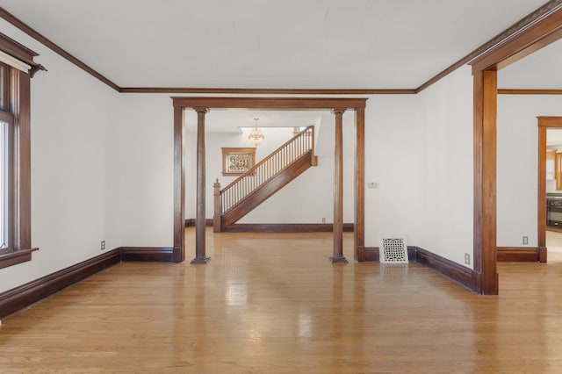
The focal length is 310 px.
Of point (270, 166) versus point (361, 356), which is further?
point (270, 166)

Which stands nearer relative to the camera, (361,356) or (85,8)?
(361,356)

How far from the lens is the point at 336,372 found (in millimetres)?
2090

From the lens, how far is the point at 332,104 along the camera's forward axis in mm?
5156

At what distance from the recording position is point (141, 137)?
16.5 feet

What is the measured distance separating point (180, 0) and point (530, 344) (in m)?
4.01

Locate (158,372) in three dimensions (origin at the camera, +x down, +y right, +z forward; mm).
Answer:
(1250, -825, 2088)

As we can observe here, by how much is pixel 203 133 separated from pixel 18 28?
264 cm

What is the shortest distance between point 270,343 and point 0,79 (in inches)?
138

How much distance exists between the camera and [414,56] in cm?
380

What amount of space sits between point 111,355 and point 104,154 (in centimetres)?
333

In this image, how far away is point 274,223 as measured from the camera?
8805mm

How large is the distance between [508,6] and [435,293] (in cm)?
296

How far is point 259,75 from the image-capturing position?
446 cm

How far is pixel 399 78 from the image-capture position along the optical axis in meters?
4.61

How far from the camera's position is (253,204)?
342 inches

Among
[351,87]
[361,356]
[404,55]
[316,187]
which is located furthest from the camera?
[316,187]

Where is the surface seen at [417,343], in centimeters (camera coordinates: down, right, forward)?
(124, 108, 246)

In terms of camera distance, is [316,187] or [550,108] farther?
[316,187]

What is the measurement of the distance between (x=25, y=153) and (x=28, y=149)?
5 cm

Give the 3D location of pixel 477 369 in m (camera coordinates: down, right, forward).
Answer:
(1.25, 1.35, 2.13)

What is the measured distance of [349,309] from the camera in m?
3.13

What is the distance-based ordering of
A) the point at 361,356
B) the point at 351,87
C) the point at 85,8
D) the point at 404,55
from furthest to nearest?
the point at 351,87, the point at 404,55, the point at 85,8, the point at 361,356
